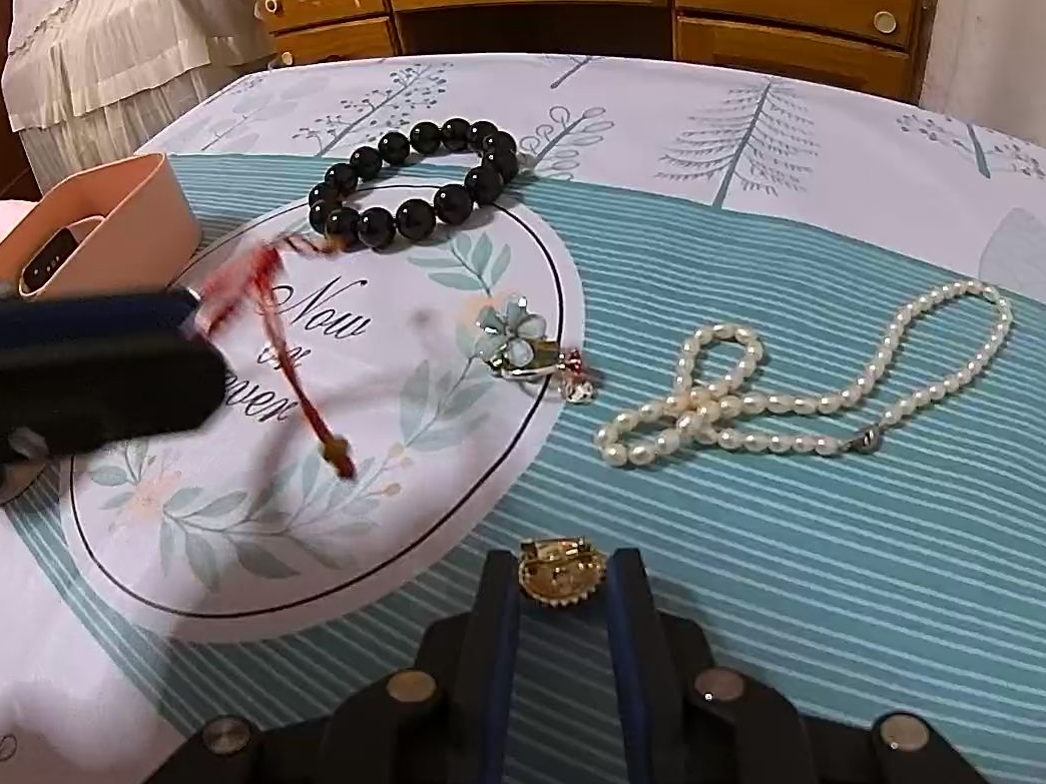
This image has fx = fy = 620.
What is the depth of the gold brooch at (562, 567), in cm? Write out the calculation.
True span ≈ 1.5 cm
Endpoints: (562, 538), (562, 606)
Apparent span = 606 − 538 = 68 px
Distance = focal length × true span / apparent span = 620 × 1.5 / 68 = 13.7 cm
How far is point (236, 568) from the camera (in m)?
0.144
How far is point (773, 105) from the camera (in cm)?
26.7
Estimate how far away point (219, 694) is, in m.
0.122
